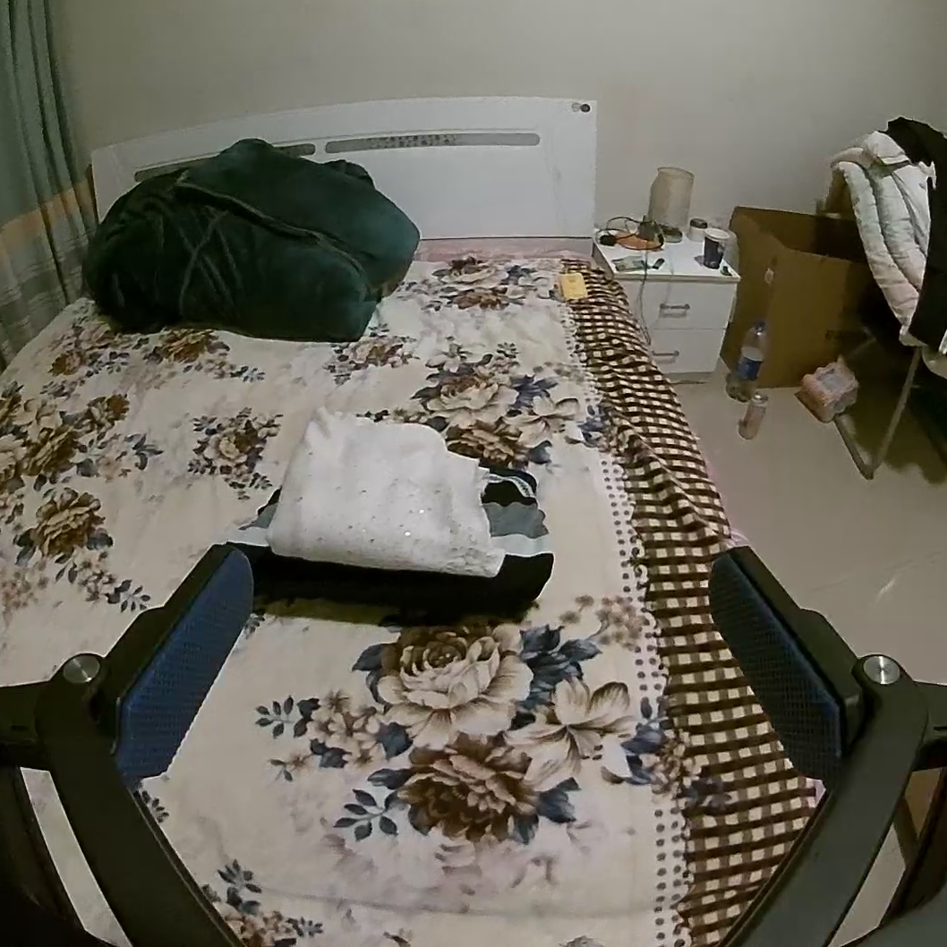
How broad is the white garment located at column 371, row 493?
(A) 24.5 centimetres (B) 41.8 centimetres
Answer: A
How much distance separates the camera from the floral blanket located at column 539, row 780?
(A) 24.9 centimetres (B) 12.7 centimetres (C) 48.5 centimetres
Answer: C
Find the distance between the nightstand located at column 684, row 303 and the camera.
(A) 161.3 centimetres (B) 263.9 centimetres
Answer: A
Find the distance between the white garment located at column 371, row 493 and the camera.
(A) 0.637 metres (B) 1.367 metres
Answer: A
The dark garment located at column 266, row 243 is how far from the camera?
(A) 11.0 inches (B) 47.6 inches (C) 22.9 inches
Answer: B
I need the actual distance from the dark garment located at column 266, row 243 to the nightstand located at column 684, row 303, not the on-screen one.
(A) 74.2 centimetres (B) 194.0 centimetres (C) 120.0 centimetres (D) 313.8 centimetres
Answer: C
